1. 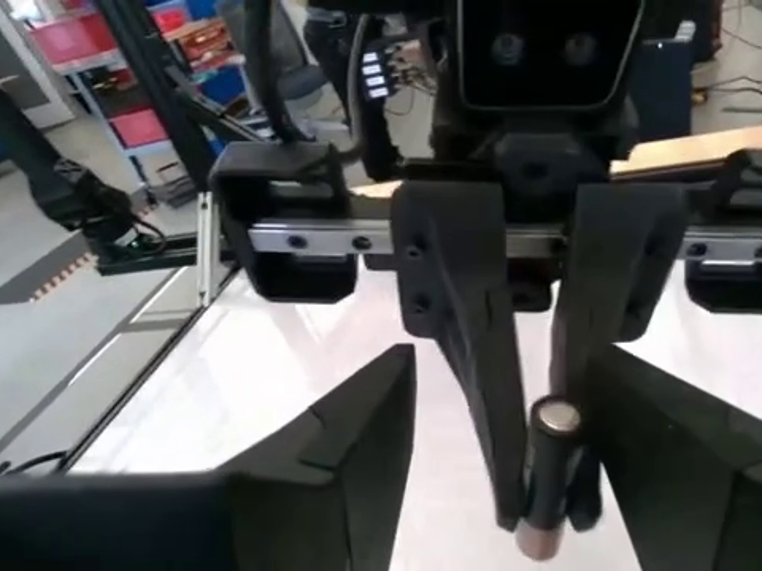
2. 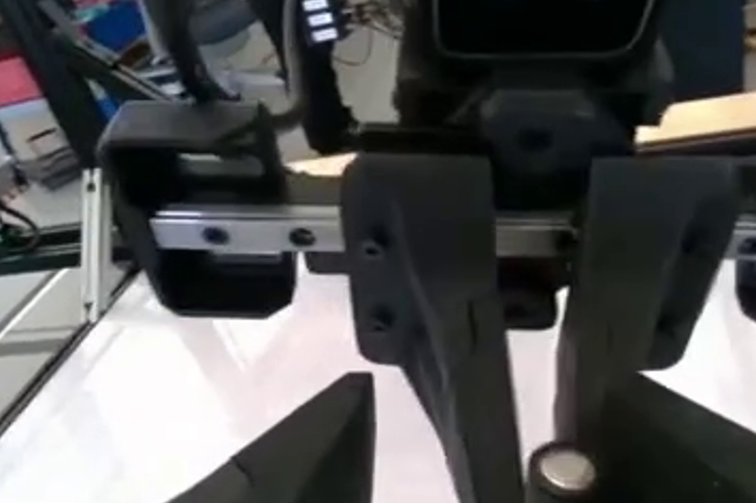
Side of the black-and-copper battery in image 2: right.
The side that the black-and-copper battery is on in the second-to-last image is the right.
